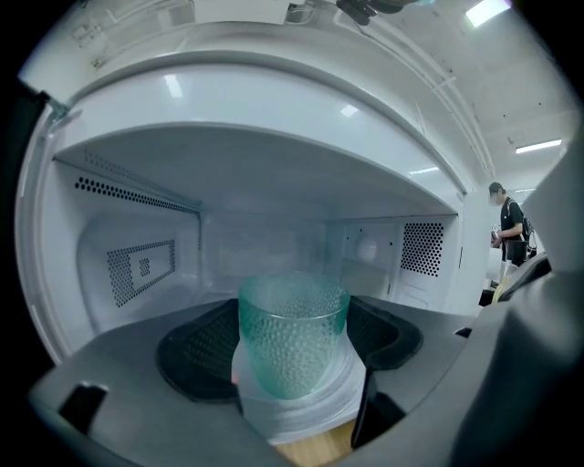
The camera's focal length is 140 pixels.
Prompt: Between pixel [227, 295] and pixel [173, 295], what's closest to the camera?
Response: I'd say pixel [173, 295].

Prompt: From pixel [180, 287], how far is pixel [182, 286] in cm?
Response: Close to 0.5 cm.

Prompt: What is the distance between pixel [200, 220] and pixel [227, 295], measured point to point in cm?
Response: Roughly 15.8 cm in a straight line.

Prompt: Find the depth of pixel [375, 311]. Use cm.
Response: Approximately 5.8 cm.

Prompt: How far back from the lens is pixel [182, 286] in cm?
Response: The depth is 19.1 cm.

Prompt: Find the distance between pixel [180, 287] and the camera. Use cm.
Response: Looks like 18.7 cm.

